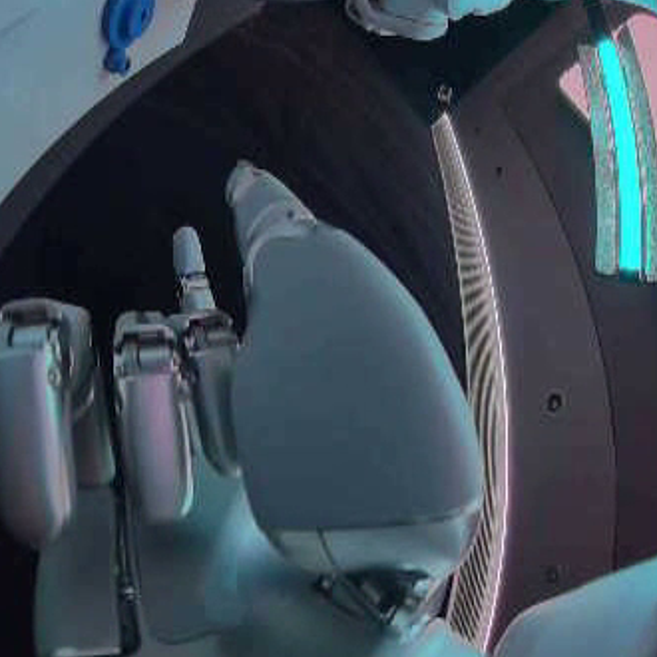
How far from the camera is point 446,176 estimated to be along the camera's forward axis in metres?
2.02

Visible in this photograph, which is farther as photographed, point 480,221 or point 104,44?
point 480,221

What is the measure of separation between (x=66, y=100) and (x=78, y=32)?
0.05m

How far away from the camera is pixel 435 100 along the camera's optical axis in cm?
220.9

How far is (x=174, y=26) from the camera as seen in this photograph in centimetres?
20.1

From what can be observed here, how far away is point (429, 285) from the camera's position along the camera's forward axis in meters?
1.43

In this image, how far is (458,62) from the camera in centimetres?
187.6

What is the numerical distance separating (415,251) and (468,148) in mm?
1193

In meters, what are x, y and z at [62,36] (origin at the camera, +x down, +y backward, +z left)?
(-0.157, -0.073, 0.167)

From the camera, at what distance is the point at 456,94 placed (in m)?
2.09

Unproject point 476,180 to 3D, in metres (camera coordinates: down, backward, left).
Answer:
(-0.818, -1.761, -1.140)

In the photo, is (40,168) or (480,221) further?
(480,221)

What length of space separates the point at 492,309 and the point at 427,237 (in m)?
0.51

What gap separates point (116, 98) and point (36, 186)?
13.1cm

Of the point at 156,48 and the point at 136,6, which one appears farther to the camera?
the point at 156,48

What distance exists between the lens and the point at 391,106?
5.787 ft

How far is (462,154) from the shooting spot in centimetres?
193.6

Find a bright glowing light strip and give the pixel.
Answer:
[624, 148]
